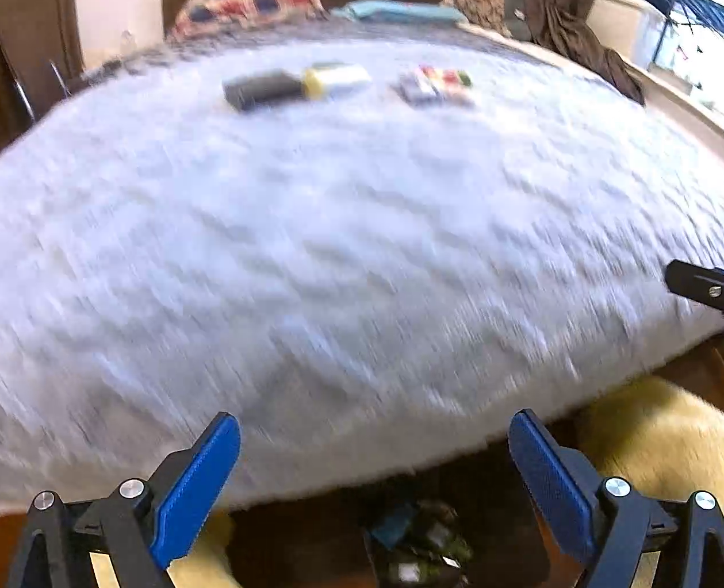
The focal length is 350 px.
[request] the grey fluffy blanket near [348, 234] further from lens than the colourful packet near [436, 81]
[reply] no
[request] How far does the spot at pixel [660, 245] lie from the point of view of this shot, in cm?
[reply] The camera is 21 cm from the spot at pixel [660, 245].
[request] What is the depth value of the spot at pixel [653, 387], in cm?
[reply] About 41 cm.
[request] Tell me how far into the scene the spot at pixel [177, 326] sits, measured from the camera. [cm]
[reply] The spot at pixel [177, 326] sits about 14 cm away.
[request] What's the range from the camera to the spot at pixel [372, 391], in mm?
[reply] Approximately 165 mm.
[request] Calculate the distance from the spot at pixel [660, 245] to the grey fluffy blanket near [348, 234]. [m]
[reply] I get 0.24 m.
